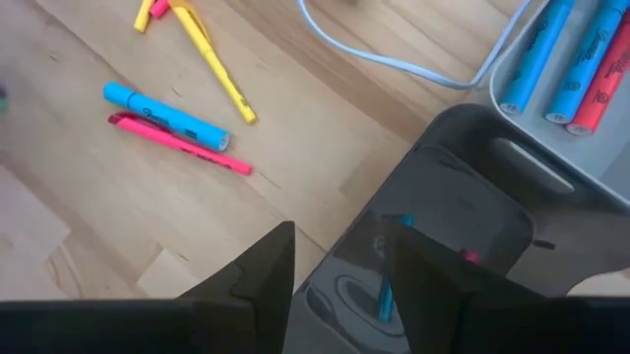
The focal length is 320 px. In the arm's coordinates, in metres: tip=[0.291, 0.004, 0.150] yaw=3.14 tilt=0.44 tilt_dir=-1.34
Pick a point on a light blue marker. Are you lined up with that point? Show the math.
Light blue marker: pixel (604, 24)
Spot straight below the gripper: (345, 214)
Gap right in the image ≈ 0.203 m
Gap up in the image ≈ 0.149 m
Image right, in the arm's axes = (cos(yaw), sin(yaw)) = (cos(3.14), sin(3.14)) = (-1.000, 0.002)
Image up, in the arm's axes = (-sin(yaw), cos(yaw)) = (-0.002, -1.000)
Move = gap right × image right + gap up × image up = 0.203 × (-1.000, 0.002) + 0.149 × (-0.002, -1.000) = (-0.203, -0.149) m
Target = tip + move = (0.291, 0.004) + (-0.203, -0.149) = (0.088, -0.145) m
Length of the move = √((-0.203)² + (-0.149)²) = 0.252 m
Lined up (within 0.02 m)? 0.252 ≥ 0.02, so no
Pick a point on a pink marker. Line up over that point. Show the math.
Pink marker: pixel (128, 121)
Spot straight below the gripper: (345, 214)
Gap right in the image ≈ -0.190 m
Gap up in the image ≈ 0.082 m
Image right, in the arm's axes = (cos(yaw), sin(yaw)) = (cos(3.14), sin(3.14)) = (-1.000, 0.002)
Image up, in the arm's axes = (-sin(yaw), cos(yaw)) = (-0.002, -1.000)
Move = gap right × image right + gap up × image up = -0.190 × (-1.000, 0.002) + 0.082 × (-0.002, -1.000) = (0.190, -0.082) m
Target = tip + move = (0.291, 0.004) + (0.190, -0.082) = (0.481, -0.078) m
Length of the move = √(0.190² + (-0.082)²) = 0.207 m
Lined up to begin with (within 0.02 m)? 0.207 ≥ 0.02, so no
